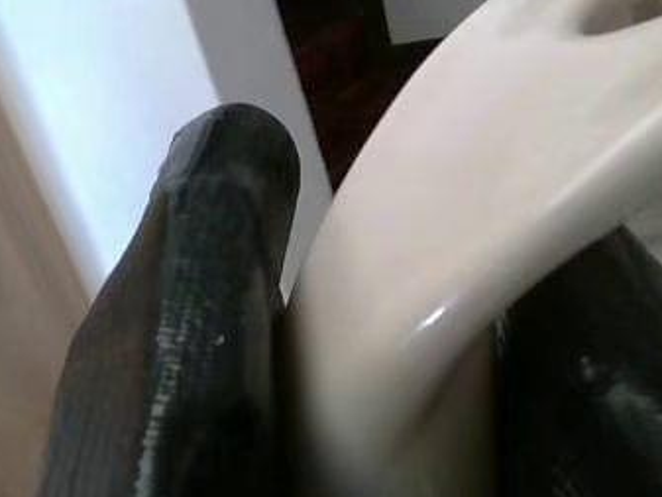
<question>What's the distance to the point at <287, 368> from the camera position? Report lengths in meters. Answer in a sentence.</question>
<answer>The depth of the point at <287, 368> is 0.066 meters.</answer>
<question>how much behind the point at <529, 22> is the point at <240, 54>
Report lengths in meters. Answer in a sentence.</question>
<answer>From the viewpoint, the point at <240, 54> is farther than the point at <529, 22> by approximately 0.873 meters.</answer>
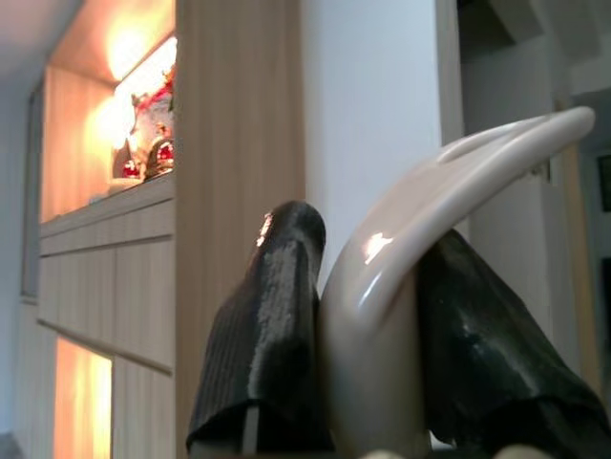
<question>What's the distance to the point at <180, 33> from the camera position? Report lengths in meters. Answer in a sentence.</question>
<answer>The depth of the point at <180, 33> is 1.009 meters.</answer>
<question>how much behind the point at <369, 393> is the point at <168, 402>
Report lengths in meters. Answer in a sentence.</question>
<answer>From the viewpoint, the point at <168, 402> is farther than the point at <369, 393> by approximately 0.862 meters.</answer>
